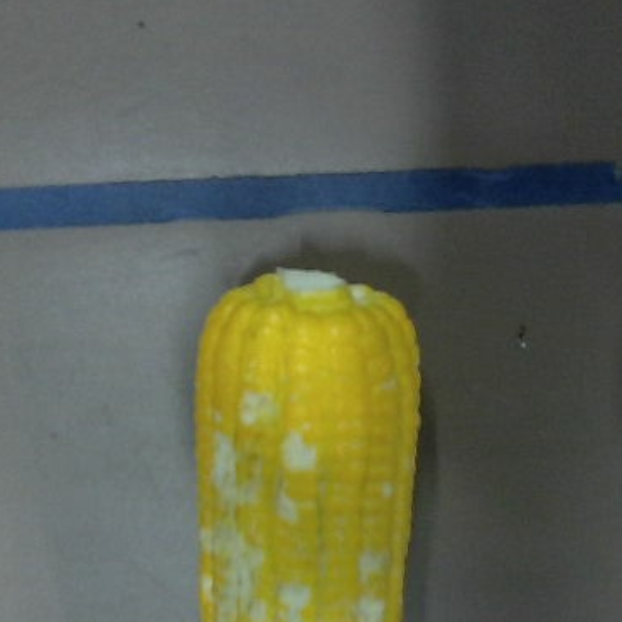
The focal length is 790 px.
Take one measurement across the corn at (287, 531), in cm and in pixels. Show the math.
Actual span ≈ 4.6 cm
Edges: (201, 531), (408, 531)
Span in pixels = 408 - 201 = 207 px
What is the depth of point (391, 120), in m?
0.180
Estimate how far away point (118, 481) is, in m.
0.205
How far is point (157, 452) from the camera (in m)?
0.203
